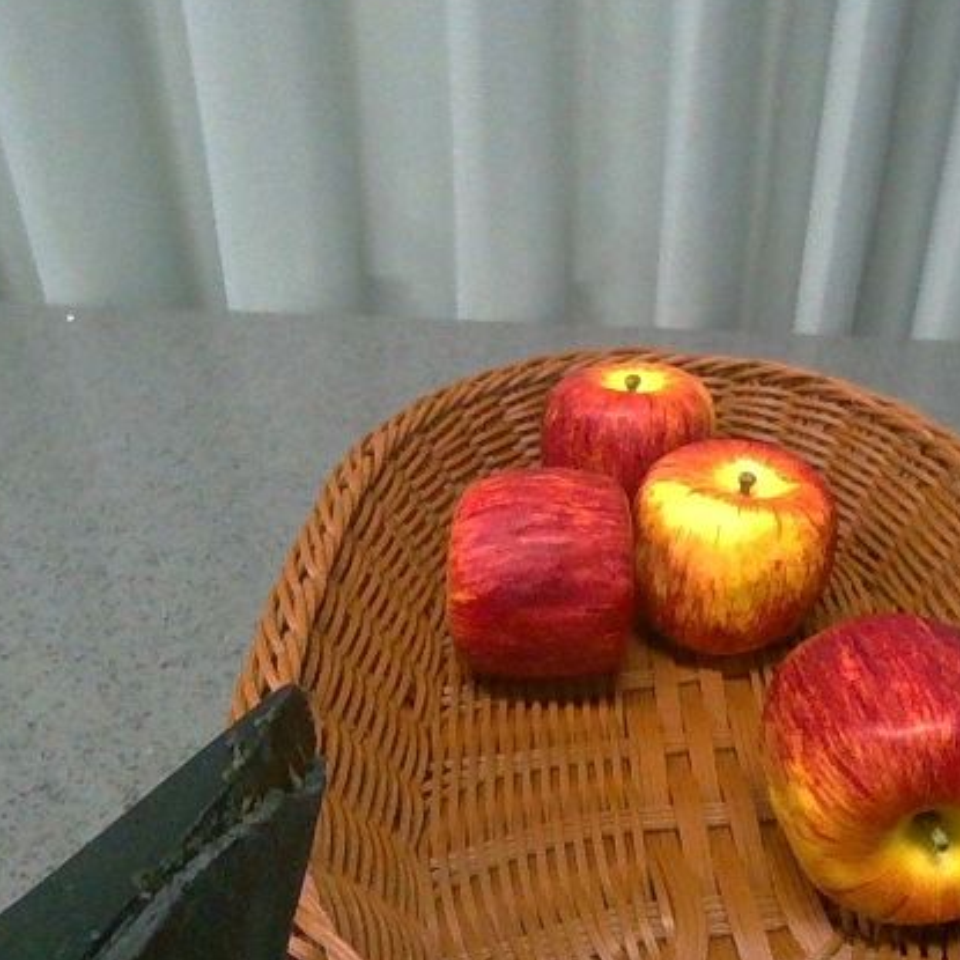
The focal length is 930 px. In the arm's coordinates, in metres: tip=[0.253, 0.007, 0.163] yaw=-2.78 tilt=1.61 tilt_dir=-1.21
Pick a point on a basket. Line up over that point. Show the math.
Basket: at (547, 864)
Spot straight below the gripper: below the picture
Gap right in the picture ≈ -0.018 m
Gap up in the picture ≈ 0.093 m
Picture right, in the arm's axes = (cos(yaw), sin(yaw)) = (cos(-2.78), sin(-2.78)) = (-0.935, -0.354)
Picture up, in the arm's axes = (-sin(yaw), cos(yaw)) = (0.354, -0.935)
Move = gap right × picture right + gap up × picture up = -0.018 × (-0.935, -0.354) + 0.093 × (0.354, -0.935) = (0.050, -0.081) m
Target = tip + move = (0.253, 0.007) + (0.050, -0.081) = (0.303, -0.074) m
Length of the move = √(0.050² + (-0.081)²) = 0.095 m
Lined up before the move (within 0.02 m)? 0.095 ≥ 0.02, so no
